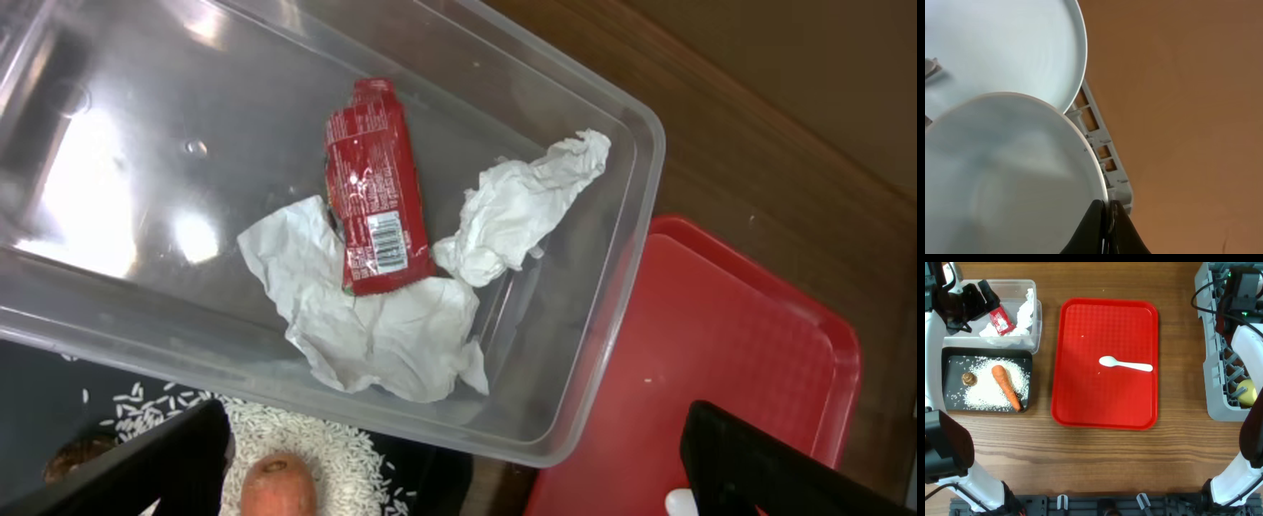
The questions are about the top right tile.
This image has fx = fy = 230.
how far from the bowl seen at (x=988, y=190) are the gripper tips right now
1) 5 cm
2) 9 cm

2) 9 cm

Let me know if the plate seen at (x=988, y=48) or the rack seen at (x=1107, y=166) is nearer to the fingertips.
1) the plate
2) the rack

1) the plate

